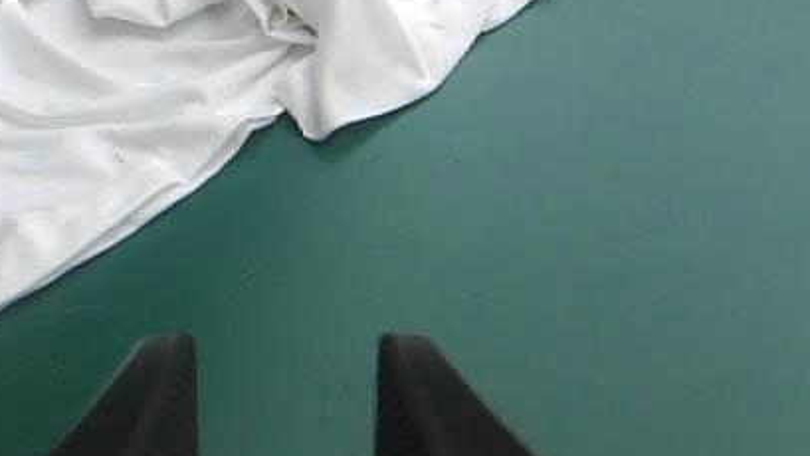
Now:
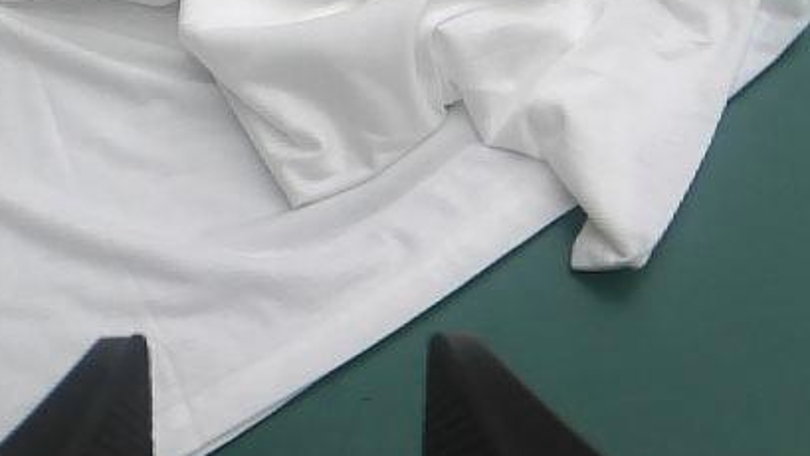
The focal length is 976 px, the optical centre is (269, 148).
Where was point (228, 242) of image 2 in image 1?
[139, 146]
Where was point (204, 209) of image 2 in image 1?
[118, 118]
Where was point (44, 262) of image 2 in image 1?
out of view
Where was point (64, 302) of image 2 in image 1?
out of view
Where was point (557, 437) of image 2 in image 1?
on the gripper
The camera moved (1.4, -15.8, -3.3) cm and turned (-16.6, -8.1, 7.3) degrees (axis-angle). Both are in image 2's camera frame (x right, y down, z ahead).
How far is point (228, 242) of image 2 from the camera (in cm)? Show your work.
In image 1: (139, 146)
Lens distortion: small
Without the rotation = (139, 146) rotated by (16.6, 8.1, -7.3) degrees = (258, -135)
Disparity in y = -135 - 242 = -377 px
Pixels from centre = -135 - 148 = -283 px
Depth = (focal length * move down - pixels from centre * move ahead) / disparity = (976 * (-15.8) - (-283) * (-3.3)) / (-377) = (-15420.8 - 933.9) / (-377) = -16354.7 / (-377) = 43.4 cm
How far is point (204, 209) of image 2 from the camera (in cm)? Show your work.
In image 1: (118, 118)
Lens distortion: small
Without the rotation = (118, 118) rotated by (16.6, 8.1, -7.3) degrees = (232, -162)
Disparity in y = -162 - 209 = -371 px
Pixels from centre = -162 - 148 = -310 px
Depth = (focal length * move down - pixels from centre * move ahead) / disparity = (976 * (-15.8) - (-310) * (-3.3)) / (-371) = (-15420.8 - 1023) / (-371) = -16443.8 / (-371) = 44.3 cm
